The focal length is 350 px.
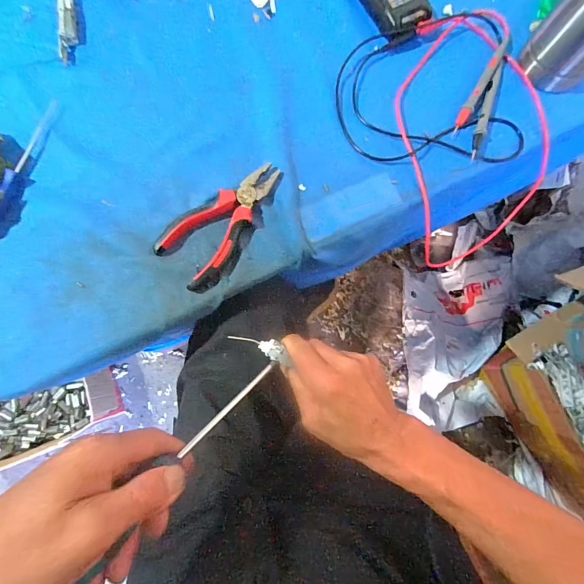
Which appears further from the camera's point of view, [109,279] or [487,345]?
[487,345]

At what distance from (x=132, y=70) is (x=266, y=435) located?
0.472m

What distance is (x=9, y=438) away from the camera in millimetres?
847

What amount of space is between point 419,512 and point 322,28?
1.804ft

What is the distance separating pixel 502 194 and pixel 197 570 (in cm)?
91.2

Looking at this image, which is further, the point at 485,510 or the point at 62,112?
the point at 62,112

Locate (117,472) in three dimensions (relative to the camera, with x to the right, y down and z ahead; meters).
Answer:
(-0.114, 0.117, 0.211)

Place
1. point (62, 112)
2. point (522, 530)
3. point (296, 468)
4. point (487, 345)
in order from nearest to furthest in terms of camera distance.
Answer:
point (522, 530) < point (296, 468) < point (62, 112) < point (487, 345)

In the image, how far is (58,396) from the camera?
881mm

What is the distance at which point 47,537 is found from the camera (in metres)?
0.164

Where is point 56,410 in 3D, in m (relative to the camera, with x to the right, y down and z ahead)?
(-0.642, 0.322, 0.878)

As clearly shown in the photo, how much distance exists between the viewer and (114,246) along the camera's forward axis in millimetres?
376

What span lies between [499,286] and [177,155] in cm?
87.0

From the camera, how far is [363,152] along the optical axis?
16.28 inches

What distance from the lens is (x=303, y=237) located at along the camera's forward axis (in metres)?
0.388

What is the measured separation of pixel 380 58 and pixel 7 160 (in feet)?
1.478

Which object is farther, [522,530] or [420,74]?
[420,74]

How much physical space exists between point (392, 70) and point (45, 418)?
108.0cm

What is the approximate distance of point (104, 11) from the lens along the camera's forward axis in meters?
0.434

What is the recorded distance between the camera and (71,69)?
1.388 feet

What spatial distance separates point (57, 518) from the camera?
0.556 ft

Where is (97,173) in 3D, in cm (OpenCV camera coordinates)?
(-23.0, -13.8, 39.5)

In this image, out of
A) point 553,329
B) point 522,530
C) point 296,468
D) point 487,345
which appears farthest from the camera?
point 487,345
